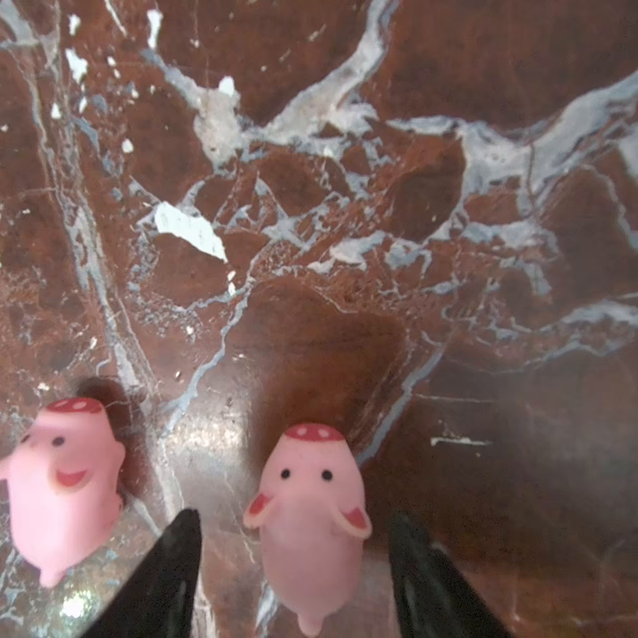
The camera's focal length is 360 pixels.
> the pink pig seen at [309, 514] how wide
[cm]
3.0
